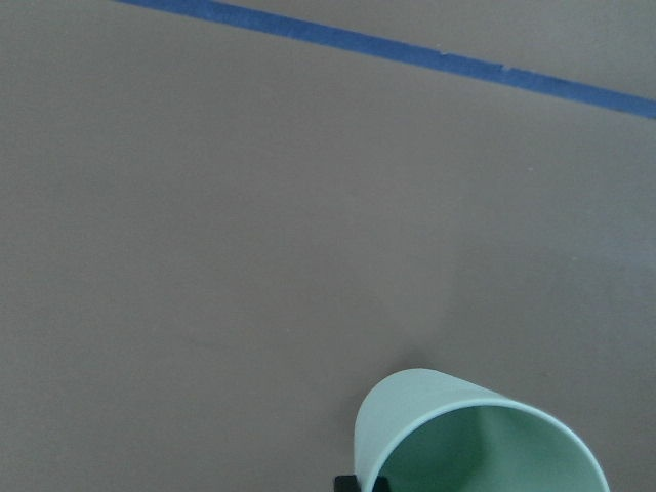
Taking depth into account, what's the distance between the point at (625, 304) and the point at (336, 19)?
A: 7.9 inches
B: 3.9 inches
C: 2.7 inches
D: 5.5 inches
Answer:
A
Would the point at (625, 304) be more than 4 inches from the camera in this shot?
A: No
B: Yes
Answer:
B
In this photo, does the point at (620, 263) lie less than 5.5 inches from the point the shot was taken from?
A: Yes
B: No
Answer:
B
Tell me the distance between the camera and the point at (336, 19).
A: 4.7 inches
B: 17.0 inches
C: 32.2 inches
D: 8.9 inches
Answer:
D
Give me the depth of the point at (527, 65).
A: 9.3 inches
B: 18.9 inches
C: 38.2 inches
Answer:
A
